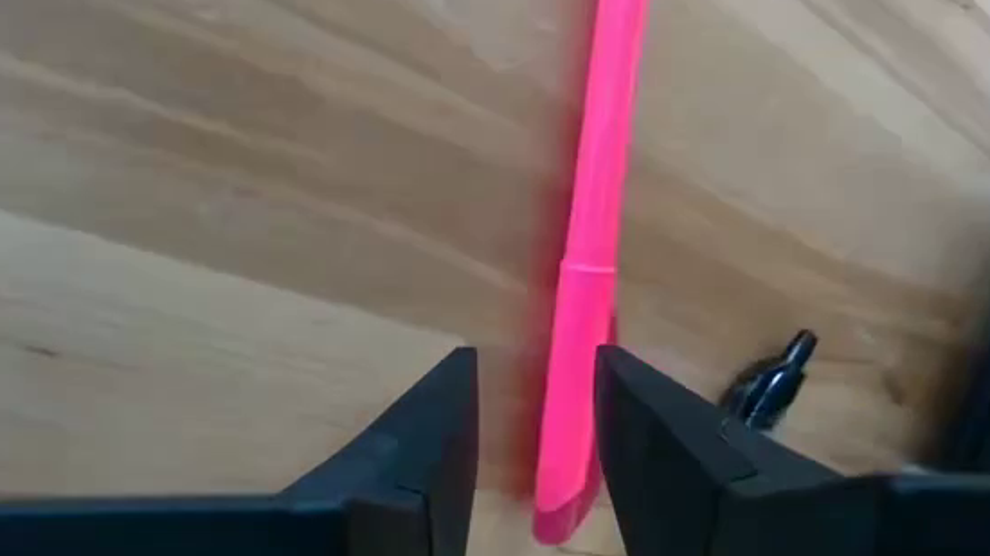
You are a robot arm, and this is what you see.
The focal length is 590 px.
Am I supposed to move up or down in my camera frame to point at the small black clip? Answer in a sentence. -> For the jaws to point directly at the small black clip, the camera frame direction is down.
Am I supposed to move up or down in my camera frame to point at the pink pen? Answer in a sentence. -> For the jaws to point directly at the pink pen, the camera frame direction is up.
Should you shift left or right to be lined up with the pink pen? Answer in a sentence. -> With the gripper as reference, the pink pen sits to the right.
